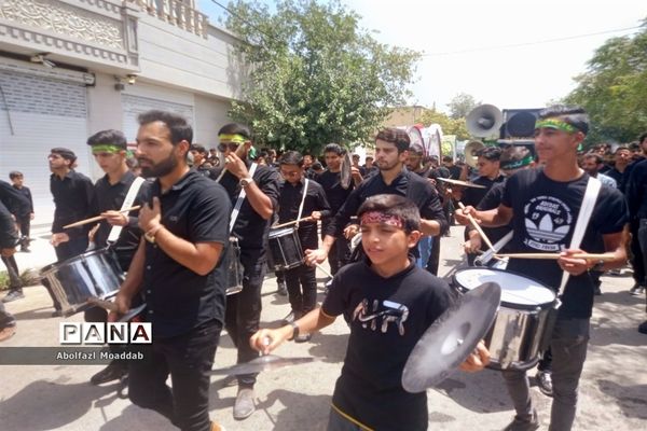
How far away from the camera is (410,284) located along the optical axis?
189 cm

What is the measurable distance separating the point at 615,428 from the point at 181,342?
123 inches

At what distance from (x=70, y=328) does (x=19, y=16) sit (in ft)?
21.4

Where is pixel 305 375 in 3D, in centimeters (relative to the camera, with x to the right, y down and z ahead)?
(-16, 145, 374)

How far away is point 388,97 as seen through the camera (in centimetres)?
1931

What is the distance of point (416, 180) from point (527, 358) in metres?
1.58

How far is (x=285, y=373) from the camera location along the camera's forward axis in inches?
149

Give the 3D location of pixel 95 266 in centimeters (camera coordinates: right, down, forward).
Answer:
(-175, 39, 317)

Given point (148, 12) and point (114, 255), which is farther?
point (148, 12)

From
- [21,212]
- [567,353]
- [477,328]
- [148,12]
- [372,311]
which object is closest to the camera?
[477,328]

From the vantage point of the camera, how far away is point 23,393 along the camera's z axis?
353 centimetres

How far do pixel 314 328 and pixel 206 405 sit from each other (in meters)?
0.84

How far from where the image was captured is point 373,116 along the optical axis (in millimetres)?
15758

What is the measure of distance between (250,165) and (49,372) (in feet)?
9.09

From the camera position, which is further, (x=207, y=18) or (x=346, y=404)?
(x=207, y=18)

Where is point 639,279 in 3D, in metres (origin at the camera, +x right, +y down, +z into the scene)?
(4.73, 0.96, 6.17)

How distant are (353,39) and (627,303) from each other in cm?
1647

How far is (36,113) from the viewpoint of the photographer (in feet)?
27.5

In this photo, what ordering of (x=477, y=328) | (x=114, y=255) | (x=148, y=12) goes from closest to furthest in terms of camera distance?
(x=477, y=328)
(x=114, y=255)
(x=148, y=12)

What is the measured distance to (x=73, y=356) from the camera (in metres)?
4.19

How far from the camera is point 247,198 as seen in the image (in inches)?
131

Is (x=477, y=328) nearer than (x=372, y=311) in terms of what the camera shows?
Yes

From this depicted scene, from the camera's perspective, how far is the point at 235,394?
3.46 metres
